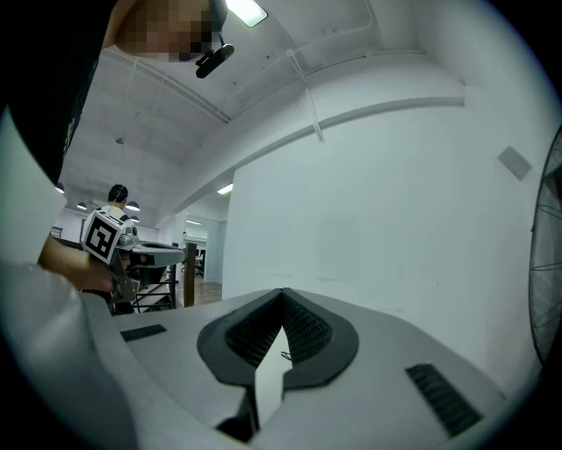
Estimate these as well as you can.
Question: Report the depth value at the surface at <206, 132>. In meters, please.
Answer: About 2.315 meters

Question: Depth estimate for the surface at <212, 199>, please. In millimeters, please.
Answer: About 4384 millimeters

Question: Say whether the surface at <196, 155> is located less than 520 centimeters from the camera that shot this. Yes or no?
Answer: Yes

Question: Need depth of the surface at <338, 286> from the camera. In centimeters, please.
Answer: About 63.1 centimeters

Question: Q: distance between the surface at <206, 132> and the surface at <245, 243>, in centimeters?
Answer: About 283.6 centimeters

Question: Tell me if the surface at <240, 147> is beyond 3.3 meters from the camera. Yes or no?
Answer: No

